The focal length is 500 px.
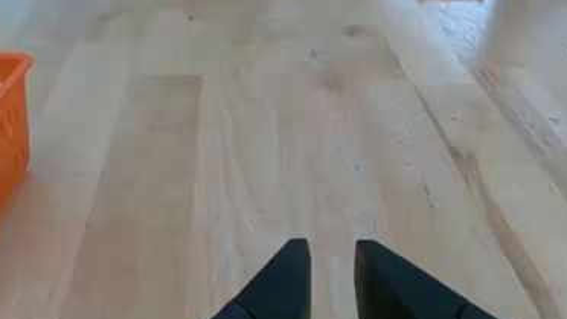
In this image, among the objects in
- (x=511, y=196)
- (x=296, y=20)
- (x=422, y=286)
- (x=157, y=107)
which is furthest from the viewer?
(x=296, y=20)

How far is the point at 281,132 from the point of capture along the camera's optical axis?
0.924 feet

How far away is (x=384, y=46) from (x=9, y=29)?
28.4cm

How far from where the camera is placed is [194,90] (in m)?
0.31

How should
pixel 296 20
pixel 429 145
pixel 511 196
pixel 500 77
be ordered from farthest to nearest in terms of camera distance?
pixel 296 20
pixel 500 77
pixel 429 145
pixel 511 196

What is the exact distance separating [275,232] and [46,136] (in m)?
0.14

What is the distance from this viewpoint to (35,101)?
0.30 meters

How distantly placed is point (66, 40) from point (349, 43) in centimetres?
20.9

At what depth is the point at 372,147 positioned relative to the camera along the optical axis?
274mm

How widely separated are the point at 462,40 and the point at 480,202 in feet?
0.61

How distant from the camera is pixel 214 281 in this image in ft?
0.66

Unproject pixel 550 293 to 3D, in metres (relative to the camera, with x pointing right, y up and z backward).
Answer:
(0.110, -0.055, -0.200)

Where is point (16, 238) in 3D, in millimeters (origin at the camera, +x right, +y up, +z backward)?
(-117, -35, -214)

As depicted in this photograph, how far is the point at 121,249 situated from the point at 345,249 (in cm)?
9.7

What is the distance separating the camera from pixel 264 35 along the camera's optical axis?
0.38 metres

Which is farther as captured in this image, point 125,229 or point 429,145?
point 429,145

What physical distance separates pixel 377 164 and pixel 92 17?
0.27m

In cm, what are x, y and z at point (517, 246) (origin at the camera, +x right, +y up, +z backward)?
(10.5, -3.9, -22.0)

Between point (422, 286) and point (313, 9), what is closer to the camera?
point (422, 286)

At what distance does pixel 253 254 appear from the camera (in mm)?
212

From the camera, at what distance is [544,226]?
230 mm

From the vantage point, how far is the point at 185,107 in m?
0.30

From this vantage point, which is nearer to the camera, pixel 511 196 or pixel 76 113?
pixel 511 196
